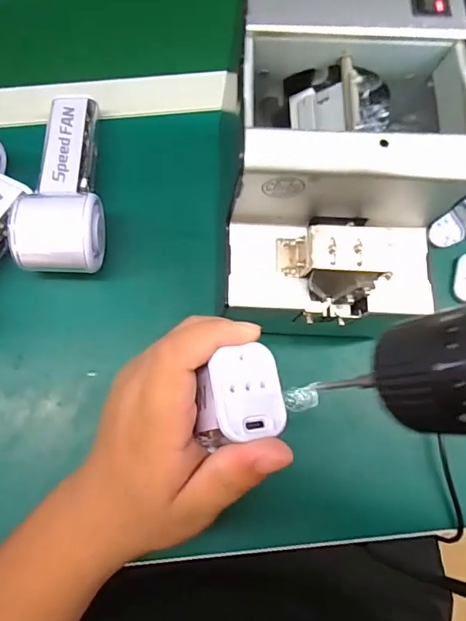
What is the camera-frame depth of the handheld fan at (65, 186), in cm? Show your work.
Opposite edges: (59, 97), (58, 272)
Actual size across the view ≈ 13.5 cm
Apparent size = √((59 - 58)² + (272 - 97)²) = 175 px
Focal length ≈ 450 px
Depth = focal length · actual size / apparent size = 450 · 13.5 / 175 = 34.7 cm
